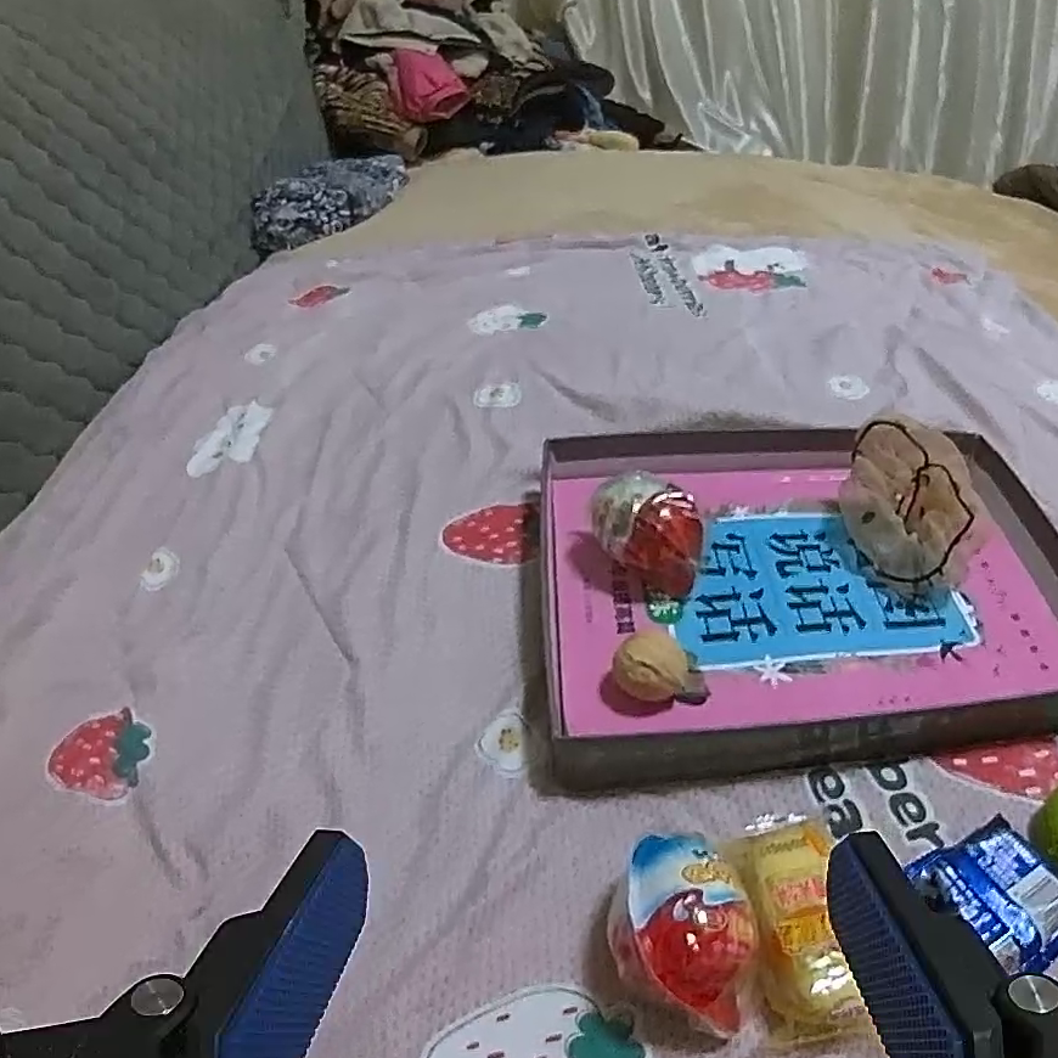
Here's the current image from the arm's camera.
**Question:** With only the camera's flash as light, would the yellow snack pack receive more flash light than the red egg toy?
(A) no
(B) yes
**Answer:** (B)

**Question:** With a gradient filter shading the lower part of the frame, which of the yellow snack pack or the walnut receives heavier shading?
(A) the walnut
(B) the yellow snack pack
**Answer:** (B)

